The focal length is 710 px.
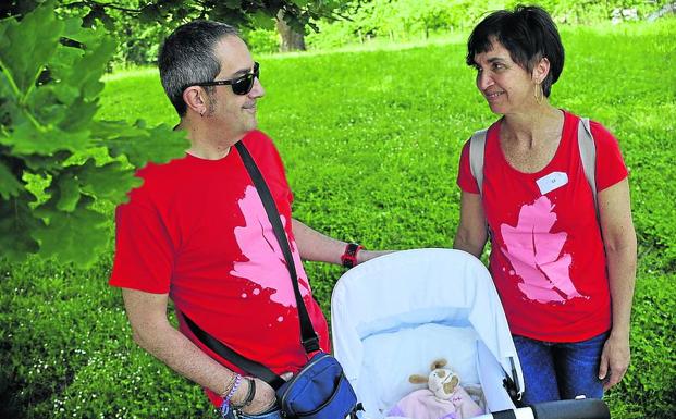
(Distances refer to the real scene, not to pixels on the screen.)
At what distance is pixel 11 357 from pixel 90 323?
0.57 metres

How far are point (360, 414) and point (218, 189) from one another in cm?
92

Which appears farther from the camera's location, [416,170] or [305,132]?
[305,132]

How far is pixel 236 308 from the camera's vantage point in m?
2.07

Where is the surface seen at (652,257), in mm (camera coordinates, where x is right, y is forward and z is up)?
(2323, 5215, -354)

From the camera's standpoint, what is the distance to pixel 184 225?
1934 mm

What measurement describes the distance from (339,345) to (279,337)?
0.27m

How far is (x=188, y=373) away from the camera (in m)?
1.97

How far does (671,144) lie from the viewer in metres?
6.89

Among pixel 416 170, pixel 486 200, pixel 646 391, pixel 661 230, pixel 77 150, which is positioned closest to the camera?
pixel 77 150

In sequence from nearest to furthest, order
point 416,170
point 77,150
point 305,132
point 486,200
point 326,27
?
point 77,150, point 486,200, point 416,170, point 305,132, point 326,27

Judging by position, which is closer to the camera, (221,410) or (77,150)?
(77,150)

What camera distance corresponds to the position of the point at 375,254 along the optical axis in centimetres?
268

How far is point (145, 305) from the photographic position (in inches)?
74.2

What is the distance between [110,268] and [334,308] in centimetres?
408

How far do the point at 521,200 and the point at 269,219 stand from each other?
826 millimetres

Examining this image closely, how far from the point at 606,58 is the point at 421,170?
4343mm

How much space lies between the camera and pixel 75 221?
1.05 meters

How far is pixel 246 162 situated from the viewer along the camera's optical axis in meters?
2.15

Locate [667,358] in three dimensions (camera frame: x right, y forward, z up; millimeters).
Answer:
(1943, 4160, -878)

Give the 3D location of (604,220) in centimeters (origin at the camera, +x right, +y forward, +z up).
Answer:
(85, 226, -3)

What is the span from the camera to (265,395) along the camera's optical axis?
2.07m

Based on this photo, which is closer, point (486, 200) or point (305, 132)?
point (486, 200)
